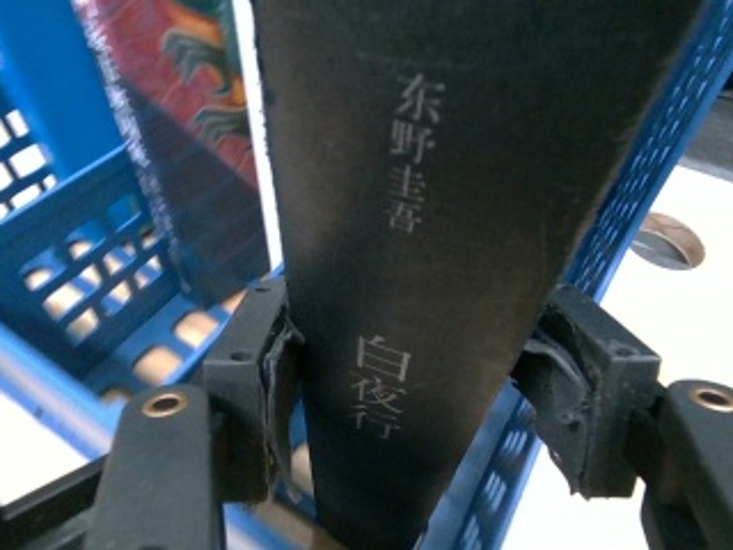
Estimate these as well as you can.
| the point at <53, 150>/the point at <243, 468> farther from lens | point at <53, 150> |
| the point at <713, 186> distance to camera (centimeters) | 33 |
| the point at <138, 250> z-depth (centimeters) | 21 |
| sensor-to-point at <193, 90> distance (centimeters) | 17 |
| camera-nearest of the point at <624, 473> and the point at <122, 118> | point at <624, 473> |
